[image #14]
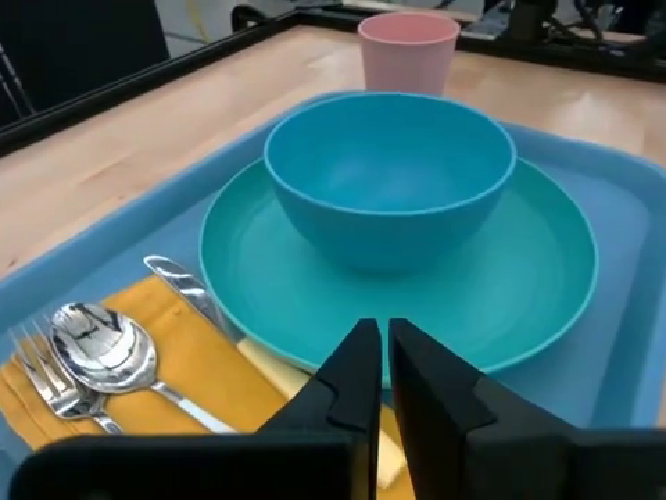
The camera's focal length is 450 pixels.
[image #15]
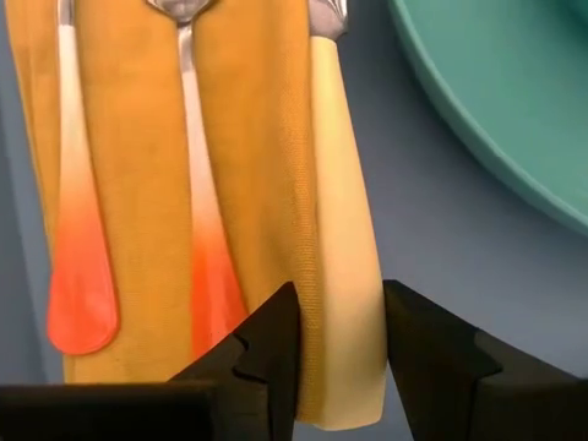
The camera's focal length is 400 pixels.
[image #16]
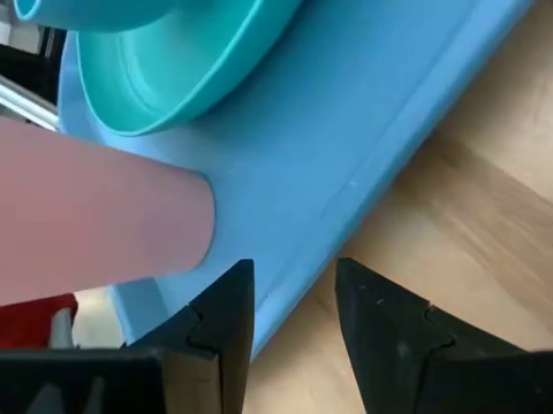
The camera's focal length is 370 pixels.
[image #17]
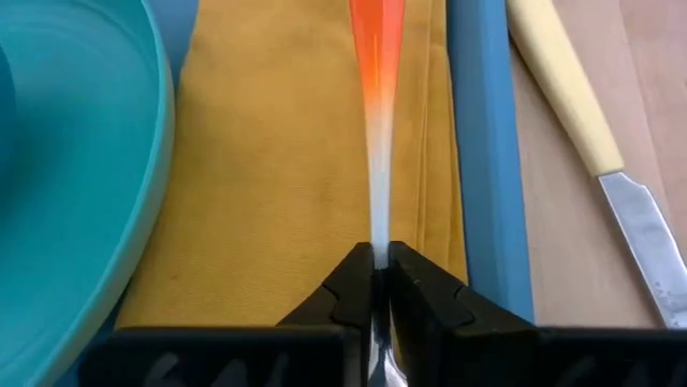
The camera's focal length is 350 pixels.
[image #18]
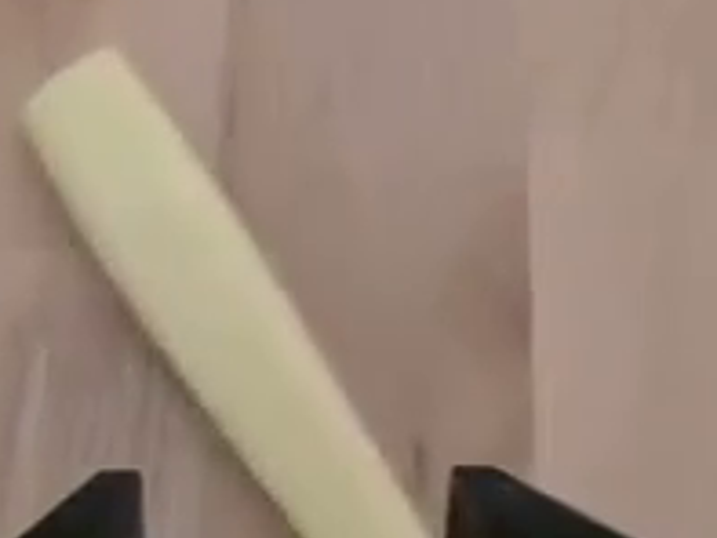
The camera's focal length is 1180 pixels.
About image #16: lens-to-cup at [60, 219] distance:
5 in.
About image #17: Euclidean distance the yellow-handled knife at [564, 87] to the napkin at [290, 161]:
4 in.
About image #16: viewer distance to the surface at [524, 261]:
4 in.
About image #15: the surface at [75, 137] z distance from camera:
5 in.
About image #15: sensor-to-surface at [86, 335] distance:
5 in.
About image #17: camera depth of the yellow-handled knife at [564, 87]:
5 in.
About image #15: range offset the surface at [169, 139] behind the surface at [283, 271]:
1 in.
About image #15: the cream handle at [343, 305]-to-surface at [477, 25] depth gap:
3 in.
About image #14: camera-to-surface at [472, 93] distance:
20 in.
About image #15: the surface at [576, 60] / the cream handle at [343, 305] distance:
6 in.
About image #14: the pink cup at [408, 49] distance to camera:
14 in.
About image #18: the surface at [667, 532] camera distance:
7 in.
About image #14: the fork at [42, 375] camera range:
9 in.
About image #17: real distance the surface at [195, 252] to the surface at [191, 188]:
1 in.
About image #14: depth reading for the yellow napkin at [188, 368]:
10 in.
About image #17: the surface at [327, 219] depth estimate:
5 in.
